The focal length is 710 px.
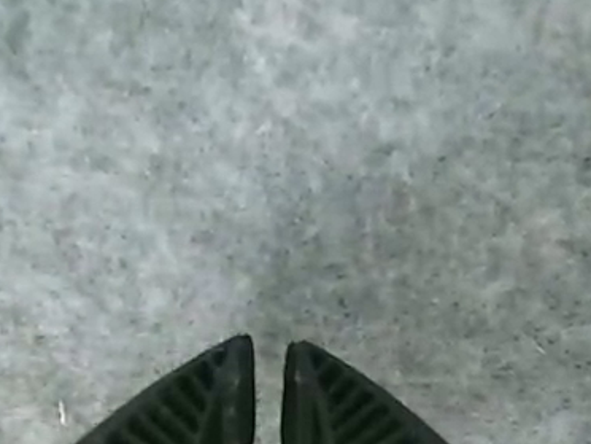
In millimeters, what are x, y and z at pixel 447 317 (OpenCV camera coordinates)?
(28, 18, 132)

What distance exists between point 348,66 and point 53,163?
53 millimetres

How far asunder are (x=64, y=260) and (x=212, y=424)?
4.3 cm

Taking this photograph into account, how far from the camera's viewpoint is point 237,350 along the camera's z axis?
119mm

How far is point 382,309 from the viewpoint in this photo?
0.131m

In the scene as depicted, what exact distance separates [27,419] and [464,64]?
0.102 meters

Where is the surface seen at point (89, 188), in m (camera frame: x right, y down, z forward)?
(-0.036, -0.006, 0.125)

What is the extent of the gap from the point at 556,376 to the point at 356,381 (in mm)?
47

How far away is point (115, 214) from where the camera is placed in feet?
0.415

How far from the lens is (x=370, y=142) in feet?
0.410

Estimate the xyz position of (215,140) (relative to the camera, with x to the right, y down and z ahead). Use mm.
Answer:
(-14, -14, 124)

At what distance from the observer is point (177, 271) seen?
0.423 ft

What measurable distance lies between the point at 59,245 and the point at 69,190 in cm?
1.0

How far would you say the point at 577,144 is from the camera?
0.413ft

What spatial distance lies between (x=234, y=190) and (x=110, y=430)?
0.046m

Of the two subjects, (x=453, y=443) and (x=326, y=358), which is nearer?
(x=326, y=358)

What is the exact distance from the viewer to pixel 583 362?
0.443ft

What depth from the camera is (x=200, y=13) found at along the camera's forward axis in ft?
0.393

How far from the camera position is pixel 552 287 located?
131 mm
